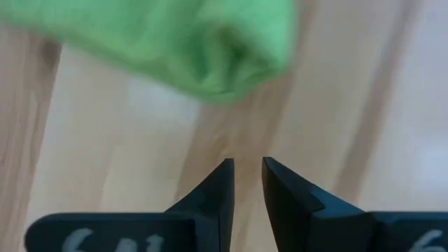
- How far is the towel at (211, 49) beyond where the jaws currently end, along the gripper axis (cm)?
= 3.8
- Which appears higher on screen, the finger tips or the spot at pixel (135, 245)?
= the finger tips
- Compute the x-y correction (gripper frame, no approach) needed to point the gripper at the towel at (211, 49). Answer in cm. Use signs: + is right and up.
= -1.9, 5.4
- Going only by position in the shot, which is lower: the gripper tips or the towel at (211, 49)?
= the gripper tips
